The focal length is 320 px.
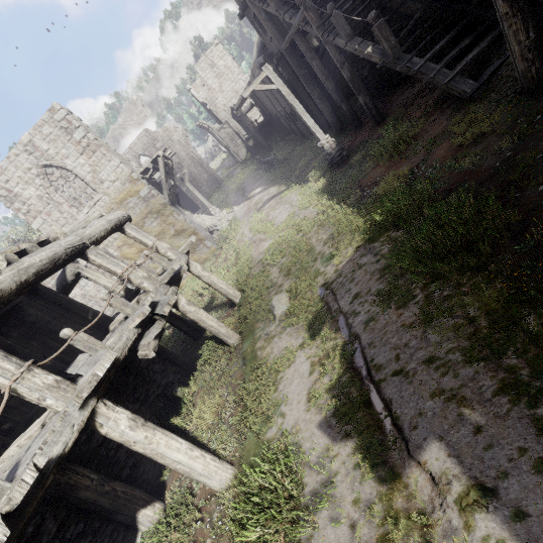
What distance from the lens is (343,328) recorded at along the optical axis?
227 inches

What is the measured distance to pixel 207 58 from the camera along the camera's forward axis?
38.9 meters

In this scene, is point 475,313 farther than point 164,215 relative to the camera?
No

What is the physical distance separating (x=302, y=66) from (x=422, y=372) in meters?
17.4

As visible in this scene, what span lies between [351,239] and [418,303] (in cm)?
349

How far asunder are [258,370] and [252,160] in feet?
109

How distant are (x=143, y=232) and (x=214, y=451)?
23.2 ft

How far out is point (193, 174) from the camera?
42.1 metres

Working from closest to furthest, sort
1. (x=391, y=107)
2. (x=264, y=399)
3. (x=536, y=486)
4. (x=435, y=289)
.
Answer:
1. (x=536, y=486)
2. (x=435, y=289)
3. (x=264, y=399)
4. (x=391, y=107)

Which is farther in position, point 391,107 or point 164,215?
point 164,215

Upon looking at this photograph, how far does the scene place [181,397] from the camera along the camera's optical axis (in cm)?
905

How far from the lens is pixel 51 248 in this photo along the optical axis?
7.17 meters

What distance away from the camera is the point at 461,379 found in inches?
135

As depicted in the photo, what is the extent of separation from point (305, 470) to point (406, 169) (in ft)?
24.1

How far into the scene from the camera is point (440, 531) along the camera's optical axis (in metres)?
2.67

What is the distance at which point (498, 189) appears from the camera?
17.9 ft

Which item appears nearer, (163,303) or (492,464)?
(492,464)

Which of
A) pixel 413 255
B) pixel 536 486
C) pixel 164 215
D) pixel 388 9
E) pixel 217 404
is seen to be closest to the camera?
pixel 536 486

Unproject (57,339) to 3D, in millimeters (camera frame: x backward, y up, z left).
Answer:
(-9571, -2007, 6239)

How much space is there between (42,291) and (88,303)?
1397 centimetres

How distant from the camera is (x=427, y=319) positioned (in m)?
4.32

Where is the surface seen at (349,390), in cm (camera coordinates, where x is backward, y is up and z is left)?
(-460, -173, -114)

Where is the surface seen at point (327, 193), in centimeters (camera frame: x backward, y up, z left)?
(-1205, 289, -210)
